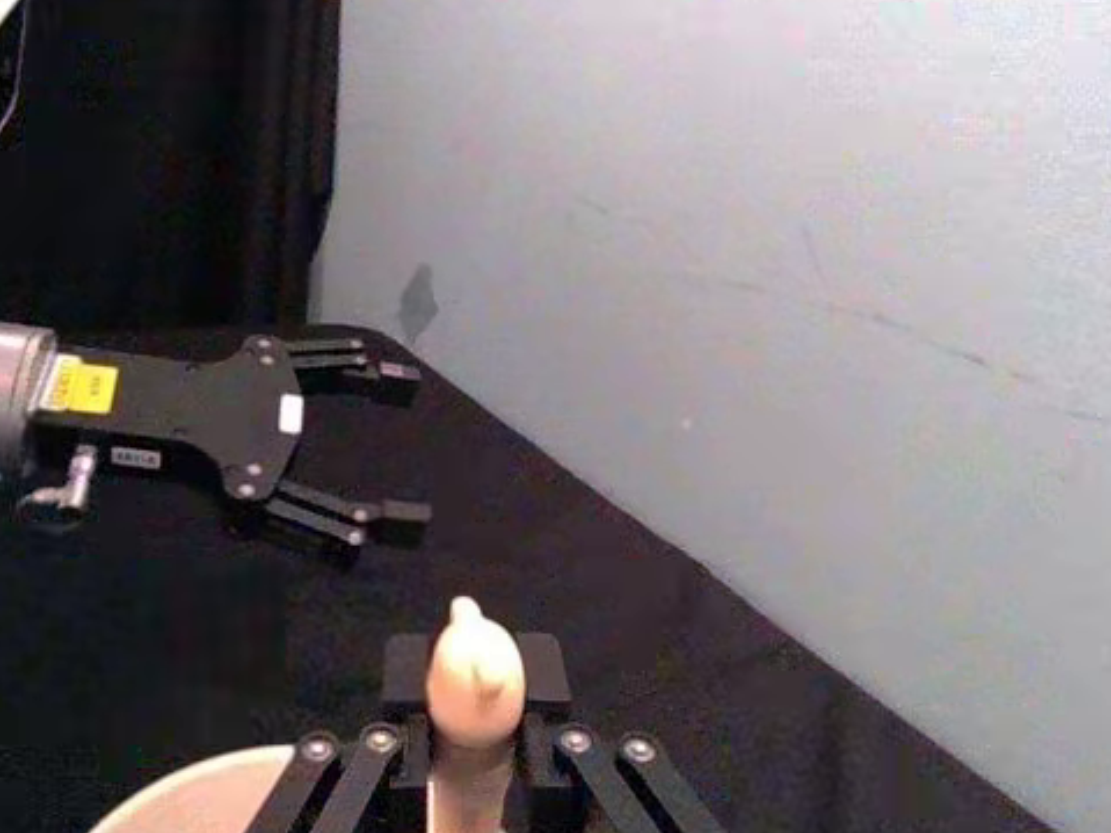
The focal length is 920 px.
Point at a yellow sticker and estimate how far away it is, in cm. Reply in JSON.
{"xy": [80, 386], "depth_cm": 33.9}
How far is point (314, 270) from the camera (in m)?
1.010
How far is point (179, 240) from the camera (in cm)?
94.0
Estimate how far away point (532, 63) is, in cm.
65.6
